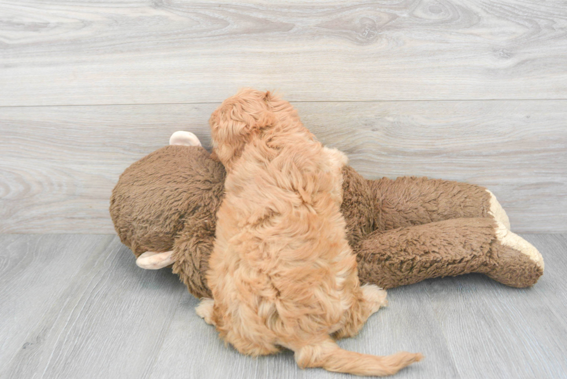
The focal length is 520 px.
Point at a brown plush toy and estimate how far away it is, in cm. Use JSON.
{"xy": [370, 213], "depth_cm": 60.7}
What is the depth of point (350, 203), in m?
0.577
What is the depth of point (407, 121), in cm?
64.3
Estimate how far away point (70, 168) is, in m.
0.692
